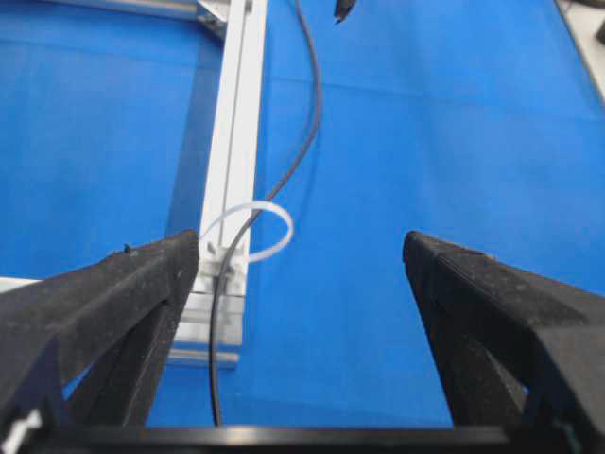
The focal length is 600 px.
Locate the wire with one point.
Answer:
(285, 178)

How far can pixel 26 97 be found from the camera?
442mm

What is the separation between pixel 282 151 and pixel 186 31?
0.16 meters

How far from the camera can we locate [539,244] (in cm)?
43.1

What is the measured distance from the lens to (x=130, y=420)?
0.379ft

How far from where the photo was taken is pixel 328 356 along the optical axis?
34.9cm

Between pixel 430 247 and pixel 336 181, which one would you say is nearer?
pixel 430 247

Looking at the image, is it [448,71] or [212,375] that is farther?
[448,71]

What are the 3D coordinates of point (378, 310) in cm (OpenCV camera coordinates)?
(5.4, 5.4, 37.4)

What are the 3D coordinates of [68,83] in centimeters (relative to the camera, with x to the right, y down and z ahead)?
(-17.1, -10.6, 45.9)

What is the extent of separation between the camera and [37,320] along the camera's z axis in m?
0.09

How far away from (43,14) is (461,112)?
36.6cm

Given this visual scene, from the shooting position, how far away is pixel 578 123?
0.53 m

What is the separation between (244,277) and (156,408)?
83 millimetres

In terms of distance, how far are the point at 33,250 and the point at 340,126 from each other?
0.24 m

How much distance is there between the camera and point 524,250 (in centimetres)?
42.5

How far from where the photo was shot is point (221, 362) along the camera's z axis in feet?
1.07

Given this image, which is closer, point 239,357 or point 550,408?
point 550,408
